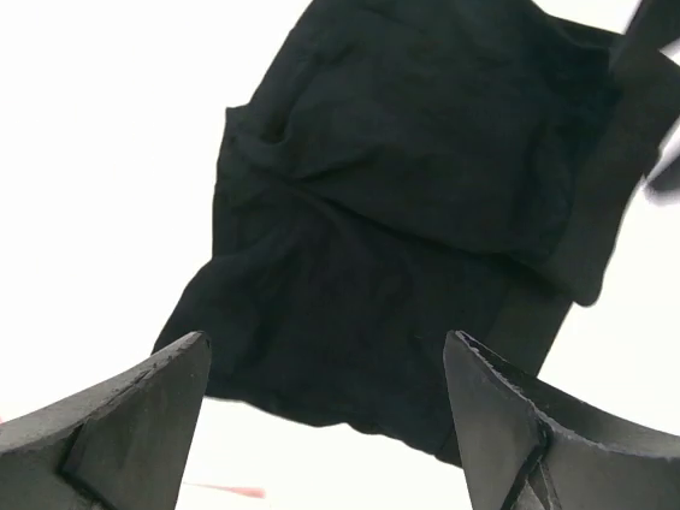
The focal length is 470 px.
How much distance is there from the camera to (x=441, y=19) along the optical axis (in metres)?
0.28

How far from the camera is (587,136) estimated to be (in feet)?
0.89

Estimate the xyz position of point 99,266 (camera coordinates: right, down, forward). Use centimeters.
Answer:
(-13.6, 0.7, 26.8)

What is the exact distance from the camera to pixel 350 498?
0.26 meters

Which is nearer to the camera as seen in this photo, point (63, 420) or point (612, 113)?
point (63, 420)

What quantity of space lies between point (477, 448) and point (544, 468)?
0.131 feet

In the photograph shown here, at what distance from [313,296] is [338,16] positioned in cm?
16.4

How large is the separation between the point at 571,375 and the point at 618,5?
0.23 m

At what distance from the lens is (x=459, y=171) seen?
27.1cm

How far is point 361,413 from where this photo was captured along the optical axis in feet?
0.86

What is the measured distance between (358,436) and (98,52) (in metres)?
0.27

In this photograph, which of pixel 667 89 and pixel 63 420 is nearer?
pixel 63 420

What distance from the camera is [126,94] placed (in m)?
0.28

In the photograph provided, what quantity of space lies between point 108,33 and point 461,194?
227 mm

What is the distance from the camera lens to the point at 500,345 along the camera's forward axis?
0.867ft

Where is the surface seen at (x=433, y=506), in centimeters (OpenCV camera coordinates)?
(5.3, 14.2, 25.9)

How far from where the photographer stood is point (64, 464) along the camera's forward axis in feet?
0.23

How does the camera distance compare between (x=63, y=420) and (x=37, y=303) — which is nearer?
(x=63, y=420)

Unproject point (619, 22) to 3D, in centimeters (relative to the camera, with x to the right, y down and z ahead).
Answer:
(17.2, -14.3, 28.2)

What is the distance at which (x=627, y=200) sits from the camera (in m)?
0.27

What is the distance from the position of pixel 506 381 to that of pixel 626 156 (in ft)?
0.77
